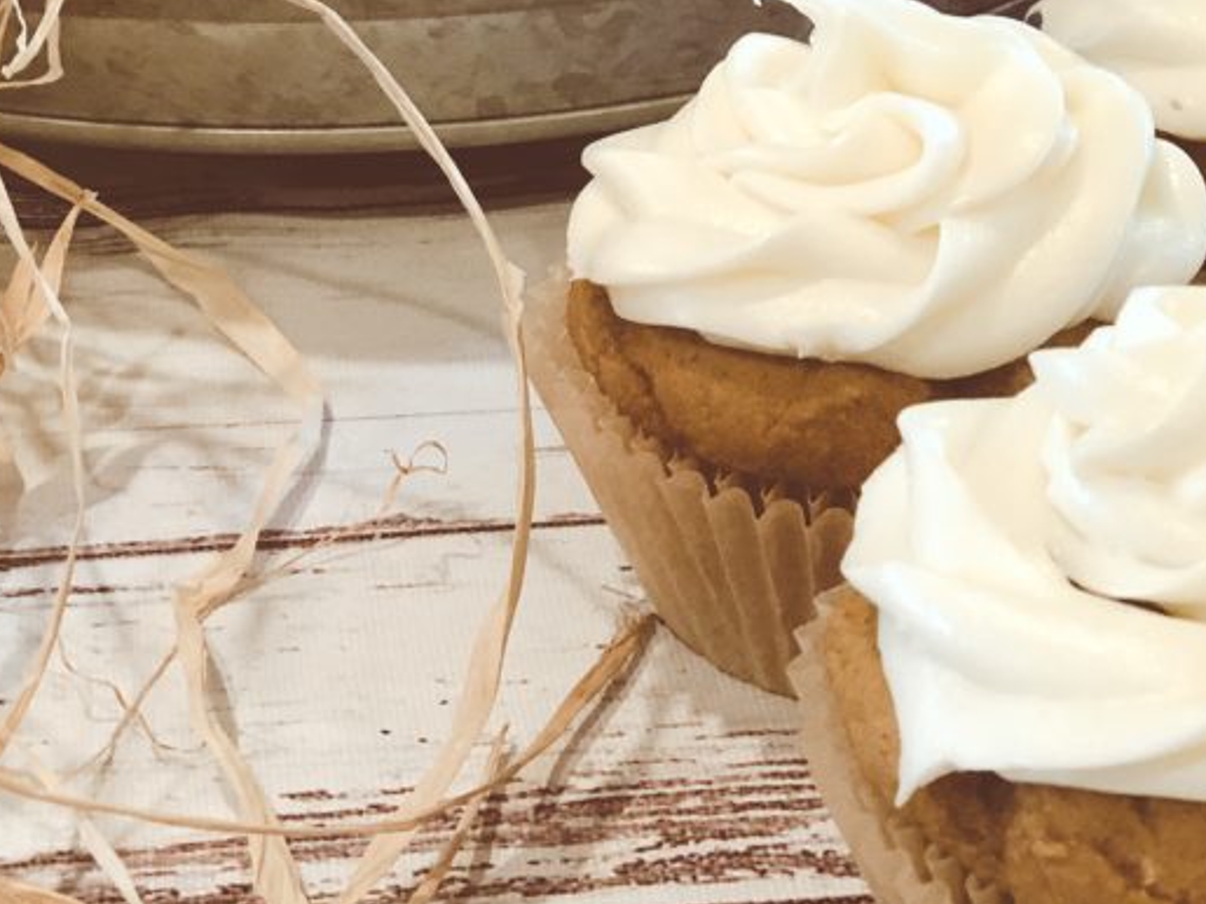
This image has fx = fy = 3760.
How far back from the lens is the cupcake at (832, 284)? Give it in cm. Just the number. 38.5
If I'm looking through this camera, how far away is point (1165, 221)? Give it in cm. Just the number. 38.9
Where along the depth axis is point (282, 867), counting from the camera? Give it in cm. Just the number. 38.7
need distance the cupcake at (832, 284) to point (282, 867)
Give it in cm. Just the number. 8.2
the camera and point (762, 645) less than 30cm apart? No.
Range to point (169, 577)? Give it in cm. Just the number. 42.7
